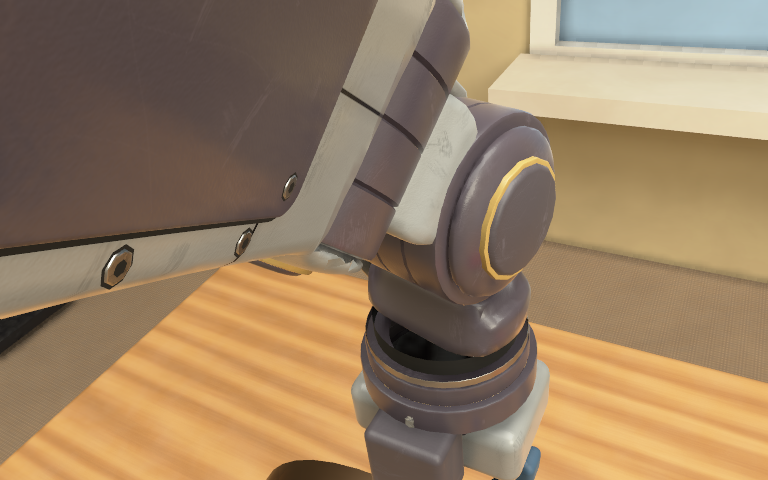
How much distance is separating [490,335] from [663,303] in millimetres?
2053

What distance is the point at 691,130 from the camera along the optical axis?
5.167 ft

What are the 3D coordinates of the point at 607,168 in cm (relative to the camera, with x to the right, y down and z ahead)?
(77.0, -24.6, 210.2)

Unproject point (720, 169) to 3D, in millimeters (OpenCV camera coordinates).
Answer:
(1060, -222, 1922)

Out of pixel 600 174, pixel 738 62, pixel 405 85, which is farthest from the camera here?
pixel 600 174

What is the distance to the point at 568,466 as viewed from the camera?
0.735 metres

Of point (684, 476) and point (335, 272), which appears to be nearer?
point (335, 272)

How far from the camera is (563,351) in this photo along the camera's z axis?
0.884 m

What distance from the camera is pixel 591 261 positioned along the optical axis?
226.0cm

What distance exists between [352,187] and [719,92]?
5.735 ft

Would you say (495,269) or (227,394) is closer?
(495,269)

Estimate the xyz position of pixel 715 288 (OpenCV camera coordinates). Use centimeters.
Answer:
(112.4, 16.4, 207.0)

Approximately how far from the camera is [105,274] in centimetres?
5.2

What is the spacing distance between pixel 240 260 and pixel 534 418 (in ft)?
0.609

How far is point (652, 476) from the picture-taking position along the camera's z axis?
71.3 cm

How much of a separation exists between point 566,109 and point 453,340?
1621mm

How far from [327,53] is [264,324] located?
963 millimetres

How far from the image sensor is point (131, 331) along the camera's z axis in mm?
2239

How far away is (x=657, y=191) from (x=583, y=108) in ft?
1.877

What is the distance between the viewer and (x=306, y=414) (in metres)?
0.845

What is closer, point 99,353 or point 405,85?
point 405,85

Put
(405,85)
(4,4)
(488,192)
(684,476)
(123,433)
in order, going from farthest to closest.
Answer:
1. (123,433)
2. (684,476)
3. (488,192)
4. (405,85)
5. (4,4)

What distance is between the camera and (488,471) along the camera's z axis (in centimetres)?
23.6
